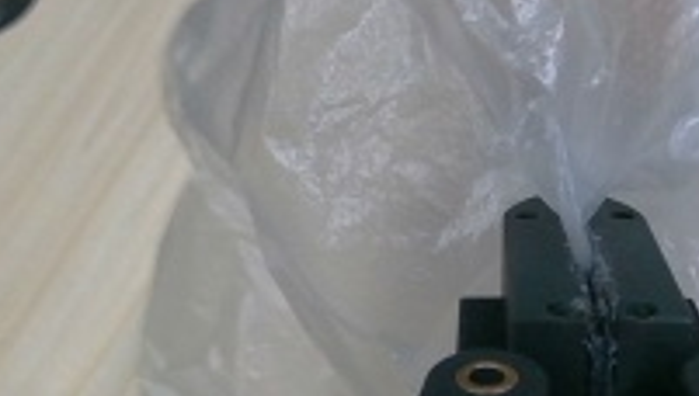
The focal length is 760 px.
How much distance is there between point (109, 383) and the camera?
0.888ft

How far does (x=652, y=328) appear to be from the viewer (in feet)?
0.25

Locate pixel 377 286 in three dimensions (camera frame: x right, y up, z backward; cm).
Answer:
(0.7, -2.2, -18.5)

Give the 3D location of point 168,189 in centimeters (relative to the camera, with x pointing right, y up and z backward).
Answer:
(-6.7, 0.3, -30.8)

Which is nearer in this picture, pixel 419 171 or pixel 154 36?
pixel 419 171

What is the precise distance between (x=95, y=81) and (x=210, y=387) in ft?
0.52

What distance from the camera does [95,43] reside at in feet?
1.18

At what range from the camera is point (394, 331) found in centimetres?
18.5

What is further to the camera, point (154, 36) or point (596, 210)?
point (154, 36)

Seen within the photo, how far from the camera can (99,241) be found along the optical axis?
0.991 ft

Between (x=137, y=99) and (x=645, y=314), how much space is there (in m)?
0.29

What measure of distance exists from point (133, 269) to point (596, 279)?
0.23 metres

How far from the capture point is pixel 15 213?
31.7 cm

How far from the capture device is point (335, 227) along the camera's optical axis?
0.618 feet

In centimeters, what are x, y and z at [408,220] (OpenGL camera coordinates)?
(1.4, -0.5, -17.9)

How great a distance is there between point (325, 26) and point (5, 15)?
25.6cm

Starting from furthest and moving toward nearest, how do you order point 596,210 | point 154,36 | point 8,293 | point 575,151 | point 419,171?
point 154,36 → point 8,293 → point 419,171 → point 575,151 → point 596,210

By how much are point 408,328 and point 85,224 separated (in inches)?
6.67

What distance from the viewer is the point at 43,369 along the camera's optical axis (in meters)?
0.28

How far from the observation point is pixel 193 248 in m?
0.29

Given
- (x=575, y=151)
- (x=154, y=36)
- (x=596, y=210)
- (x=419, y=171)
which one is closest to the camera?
(x=596, y=210)

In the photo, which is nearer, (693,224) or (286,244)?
(693,224)

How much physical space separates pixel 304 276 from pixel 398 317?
2.6 cm
